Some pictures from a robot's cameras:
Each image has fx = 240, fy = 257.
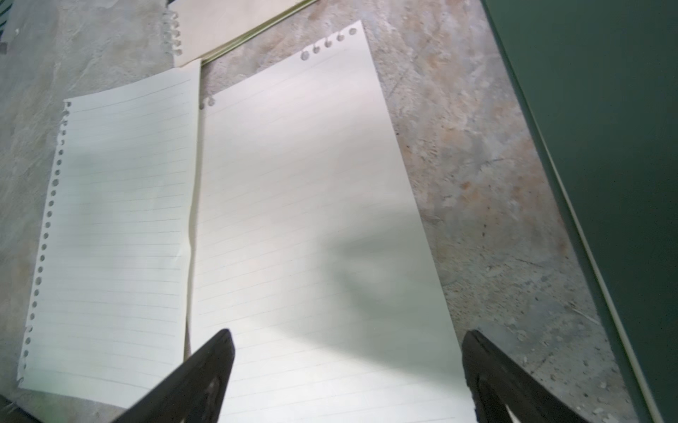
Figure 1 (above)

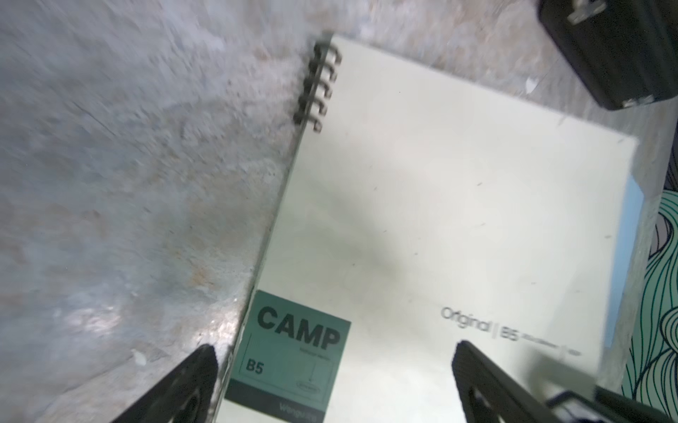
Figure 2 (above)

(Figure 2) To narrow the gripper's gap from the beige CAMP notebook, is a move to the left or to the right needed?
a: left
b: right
b
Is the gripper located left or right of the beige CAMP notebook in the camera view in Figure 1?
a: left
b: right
b
